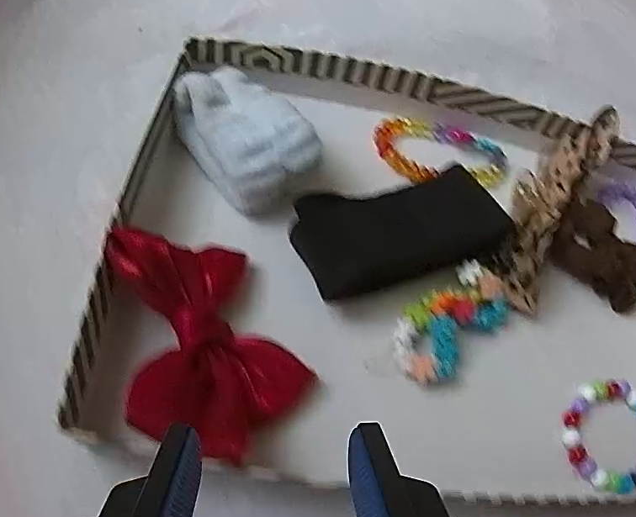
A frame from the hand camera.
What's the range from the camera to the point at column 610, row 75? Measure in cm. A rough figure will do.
36 centimetres

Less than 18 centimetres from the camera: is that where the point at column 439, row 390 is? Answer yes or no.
no

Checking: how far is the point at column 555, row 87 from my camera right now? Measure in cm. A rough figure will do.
35 centimetres

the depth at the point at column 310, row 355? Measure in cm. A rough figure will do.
23 centimetres

